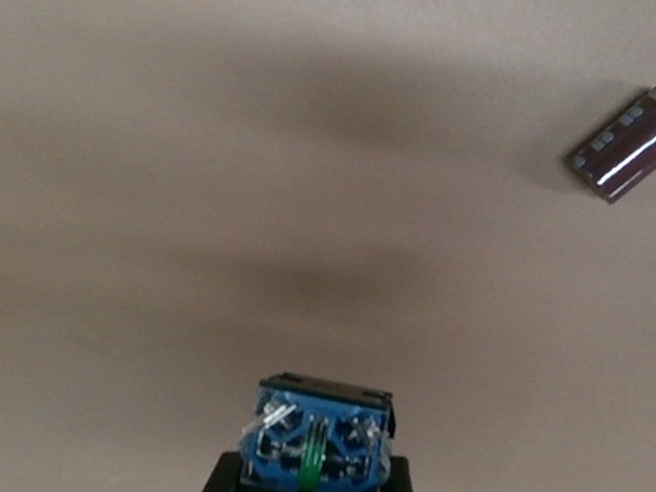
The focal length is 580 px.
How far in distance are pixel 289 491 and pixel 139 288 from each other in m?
0.233

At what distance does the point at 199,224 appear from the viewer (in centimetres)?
32.3

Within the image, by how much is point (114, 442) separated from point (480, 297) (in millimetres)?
259

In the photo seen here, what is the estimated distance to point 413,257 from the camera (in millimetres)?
316

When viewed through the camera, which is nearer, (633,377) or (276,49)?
(276,49)

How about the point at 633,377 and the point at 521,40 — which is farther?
the point at 633,377

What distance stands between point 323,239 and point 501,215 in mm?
97

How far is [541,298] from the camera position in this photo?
317mm

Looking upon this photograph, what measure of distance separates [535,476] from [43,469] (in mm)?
335

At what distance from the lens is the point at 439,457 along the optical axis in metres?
0.360

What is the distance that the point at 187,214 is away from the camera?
322mm

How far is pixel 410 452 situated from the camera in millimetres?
361

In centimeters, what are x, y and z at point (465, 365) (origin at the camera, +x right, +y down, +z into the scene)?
(8.2, 7.1, 33.5)

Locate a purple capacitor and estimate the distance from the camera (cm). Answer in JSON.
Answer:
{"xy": [633, 144], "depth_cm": 26.0}

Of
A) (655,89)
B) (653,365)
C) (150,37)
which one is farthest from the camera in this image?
(653,365)

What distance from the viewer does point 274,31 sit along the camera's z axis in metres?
0.285

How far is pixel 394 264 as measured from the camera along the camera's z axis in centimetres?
31.9

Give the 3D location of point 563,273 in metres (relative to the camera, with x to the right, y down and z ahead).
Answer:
(0.130, 0.015, 0.310)
